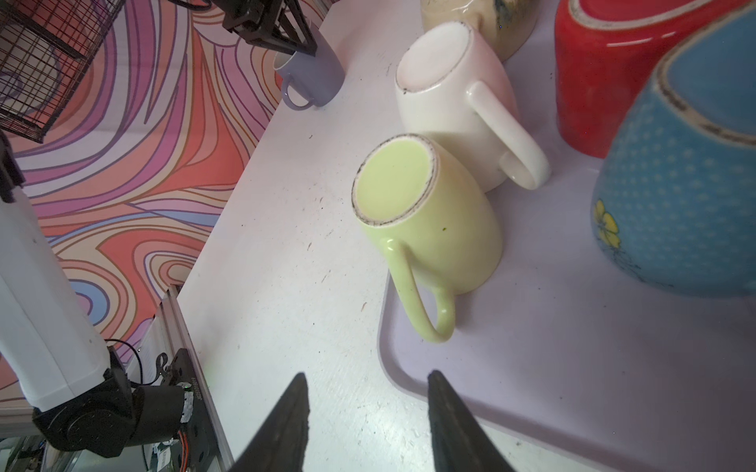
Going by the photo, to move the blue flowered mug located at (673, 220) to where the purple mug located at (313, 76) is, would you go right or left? Left.
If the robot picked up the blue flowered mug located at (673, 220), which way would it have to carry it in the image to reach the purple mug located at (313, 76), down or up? Up.
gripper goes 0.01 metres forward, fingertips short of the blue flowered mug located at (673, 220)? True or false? True.
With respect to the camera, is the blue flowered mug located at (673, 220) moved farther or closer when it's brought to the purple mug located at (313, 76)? Farther.
